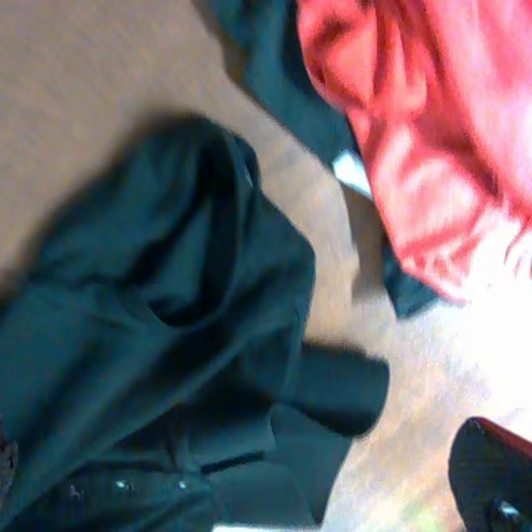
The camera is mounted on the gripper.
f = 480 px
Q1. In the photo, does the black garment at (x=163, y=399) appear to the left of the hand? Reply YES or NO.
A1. YES.

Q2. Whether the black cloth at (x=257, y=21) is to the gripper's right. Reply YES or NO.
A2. YES.

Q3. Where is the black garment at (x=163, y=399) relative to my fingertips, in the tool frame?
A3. 4.4 centimetres to the left; 13.7 centimetres down; 17.4 centimetres forward.

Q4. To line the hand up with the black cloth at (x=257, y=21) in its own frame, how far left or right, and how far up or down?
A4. 1.3 centimetres to the right; 8.3 centimetres up.

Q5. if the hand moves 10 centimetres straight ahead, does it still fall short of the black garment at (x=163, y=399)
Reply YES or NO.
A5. YES.

